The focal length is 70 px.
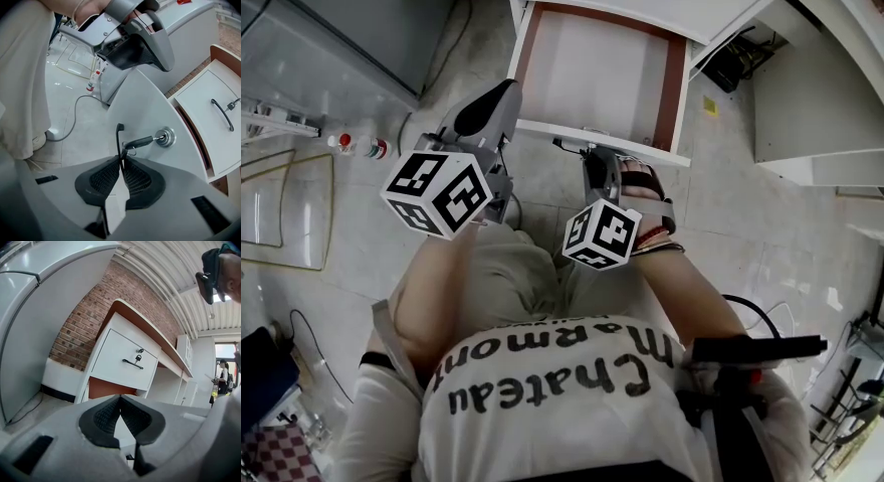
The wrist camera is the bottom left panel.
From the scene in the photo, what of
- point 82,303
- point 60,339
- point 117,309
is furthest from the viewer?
point 82,303

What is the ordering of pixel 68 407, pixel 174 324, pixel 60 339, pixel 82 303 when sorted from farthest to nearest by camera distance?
1. pixel 174 324
2. pixel 82 303
3. pixel 60 339
4. pixel 68 407

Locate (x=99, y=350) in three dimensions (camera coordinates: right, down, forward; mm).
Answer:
(-72, -40, 242)

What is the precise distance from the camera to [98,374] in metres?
0.24

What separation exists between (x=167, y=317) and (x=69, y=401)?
251.1cm

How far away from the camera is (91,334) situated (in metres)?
0.71

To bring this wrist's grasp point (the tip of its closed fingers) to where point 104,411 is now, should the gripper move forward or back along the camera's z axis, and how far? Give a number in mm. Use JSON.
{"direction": "back", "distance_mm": 41}

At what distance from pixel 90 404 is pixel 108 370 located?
185 mm

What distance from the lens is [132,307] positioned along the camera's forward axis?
0.705ft

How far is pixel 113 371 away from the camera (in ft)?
0.88

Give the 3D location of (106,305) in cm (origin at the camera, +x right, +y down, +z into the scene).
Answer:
(-17.1, -71.0, 75.2)

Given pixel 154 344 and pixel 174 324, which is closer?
pixel 154 344

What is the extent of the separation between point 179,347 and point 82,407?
220.0cm

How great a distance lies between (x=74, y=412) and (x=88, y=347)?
0.74 metres

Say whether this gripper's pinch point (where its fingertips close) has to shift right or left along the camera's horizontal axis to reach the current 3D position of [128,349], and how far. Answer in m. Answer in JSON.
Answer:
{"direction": "right", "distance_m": 0.026}

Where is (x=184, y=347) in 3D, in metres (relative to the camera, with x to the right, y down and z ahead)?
(1.624, -0.330, 1.414)

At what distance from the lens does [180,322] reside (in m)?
1.81

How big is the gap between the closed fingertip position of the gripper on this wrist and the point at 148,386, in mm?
300

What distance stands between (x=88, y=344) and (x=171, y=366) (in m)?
0.80

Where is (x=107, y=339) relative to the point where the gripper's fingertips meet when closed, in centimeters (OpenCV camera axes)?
(-5.5, -12.9, 13.9)

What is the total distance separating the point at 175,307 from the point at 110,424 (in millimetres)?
2687

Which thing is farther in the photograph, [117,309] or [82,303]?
[82,303]

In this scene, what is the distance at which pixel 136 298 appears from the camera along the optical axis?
95.8cm

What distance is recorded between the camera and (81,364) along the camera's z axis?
68.1cm

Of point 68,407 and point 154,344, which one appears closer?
point 68,407

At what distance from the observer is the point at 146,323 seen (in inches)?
10.27

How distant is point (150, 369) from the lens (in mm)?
357
